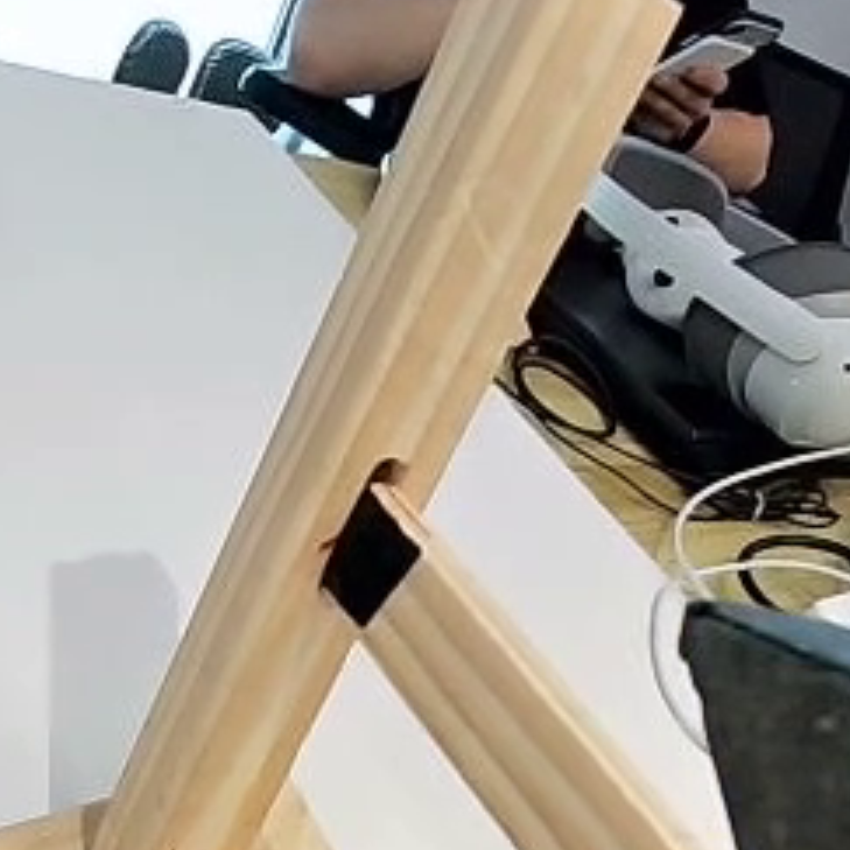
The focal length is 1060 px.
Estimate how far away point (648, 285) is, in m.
0.71
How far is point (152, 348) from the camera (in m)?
0.47
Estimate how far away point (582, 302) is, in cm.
70.5
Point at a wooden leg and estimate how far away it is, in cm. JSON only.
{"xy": [550, 47], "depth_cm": 17.4}
